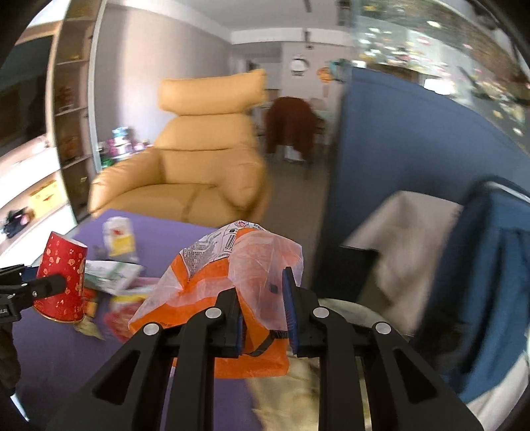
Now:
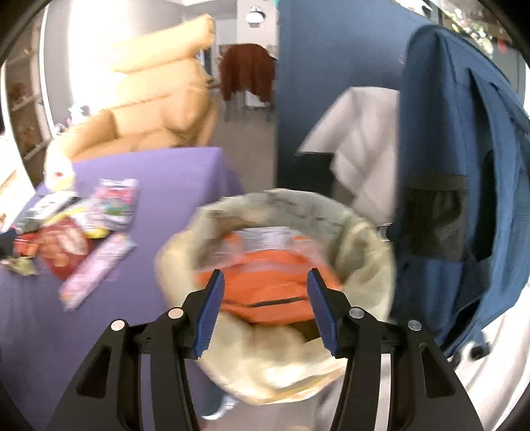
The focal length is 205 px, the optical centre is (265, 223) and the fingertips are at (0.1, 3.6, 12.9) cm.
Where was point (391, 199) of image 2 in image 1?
[417, 317]
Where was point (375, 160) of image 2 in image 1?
[413, 280]
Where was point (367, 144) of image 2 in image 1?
[408, 259]
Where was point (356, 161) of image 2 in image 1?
[396, 272]
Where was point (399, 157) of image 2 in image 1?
[431, 289]
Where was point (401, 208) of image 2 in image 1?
[422, 328]
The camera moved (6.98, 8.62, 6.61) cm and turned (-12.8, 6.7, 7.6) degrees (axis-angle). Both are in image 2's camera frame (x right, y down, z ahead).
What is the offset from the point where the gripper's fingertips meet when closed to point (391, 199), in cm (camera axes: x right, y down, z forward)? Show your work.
Same point in image 1: (417, 317)
Lens distortion: too large to triangulate
Depth by eye ≈ 20.5 cm
Right of the camera ≈ 14.6 cm
Down from the camera ≈ -2.7 cm
From the fingertips = (right, down, depth) - fingertips = (14.6, -2.7, 20.5) - (0.1, 3.6, 12.9) = (14.5, -6.3, 7.6) cm
Is that point where the fingertips would close? no
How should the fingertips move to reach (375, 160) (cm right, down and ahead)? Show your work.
Same point in image 1: (413, 280)
Lens distortion: too large to triangulate
Depth by eye ≈ 24.8 cm
Right of the camera ≈ 15.4 cm
Down from the camera ≈ -8.8 cm
From the fingertips = (right, down, depth) - fingertips = (15.4, -8.8, 24.8) - (0.1, 3.6, 12.9) = (15.3, -12.4, 11.9) cm
Is that point where the fingertips would close? no
